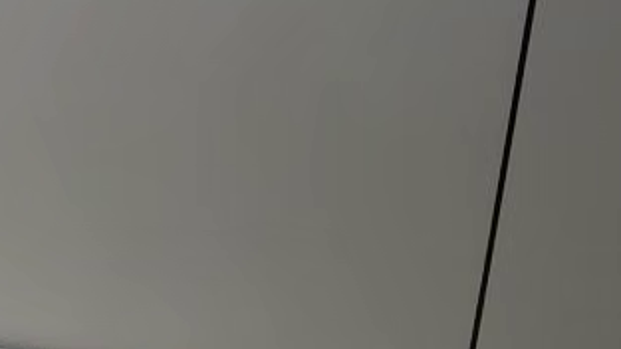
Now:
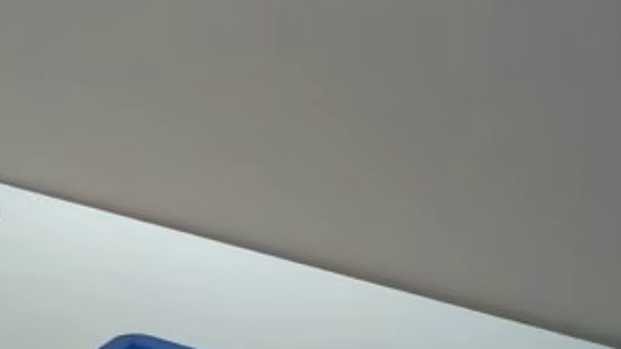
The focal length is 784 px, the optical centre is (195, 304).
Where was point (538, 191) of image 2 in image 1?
[208, 272]
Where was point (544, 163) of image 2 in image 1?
[208, 249]
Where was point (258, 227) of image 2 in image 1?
out of view
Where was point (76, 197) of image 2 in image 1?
out of view
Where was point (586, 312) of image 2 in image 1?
out of view
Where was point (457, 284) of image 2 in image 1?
out of view
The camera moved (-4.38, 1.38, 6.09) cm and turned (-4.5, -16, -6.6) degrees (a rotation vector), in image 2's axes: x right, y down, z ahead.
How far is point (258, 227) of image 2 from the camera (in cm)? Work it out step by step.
In image 1: out of view, so can't triangulate
Depth ≈ 63.1 cm
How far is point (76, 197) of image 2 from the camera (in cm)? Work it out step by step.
In image 1: out of view, so can't triangulate
Depth ≈ 72.3 cm
